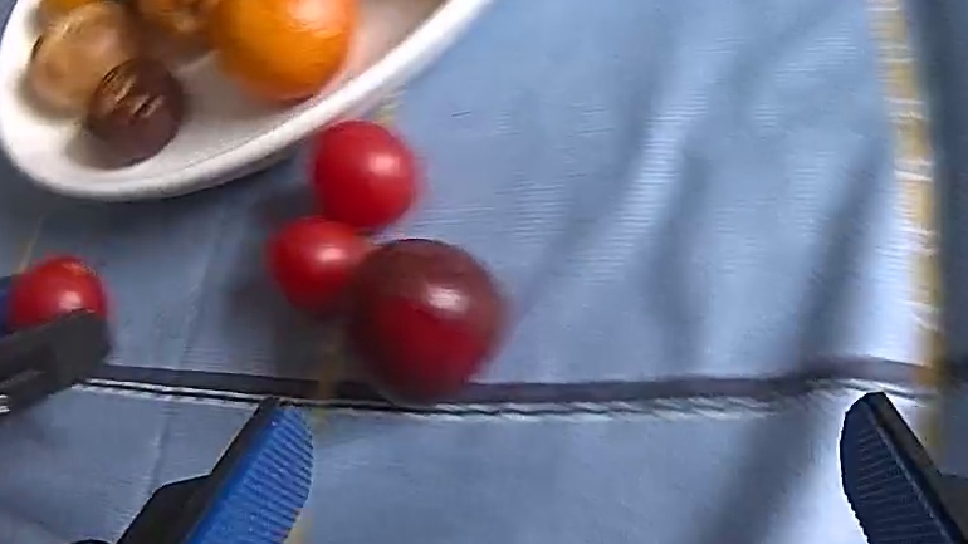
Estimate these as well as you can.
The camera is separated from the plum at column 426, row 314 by 16.6 centimetres.
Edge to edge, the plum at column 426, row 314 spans 3.7 centimetres.
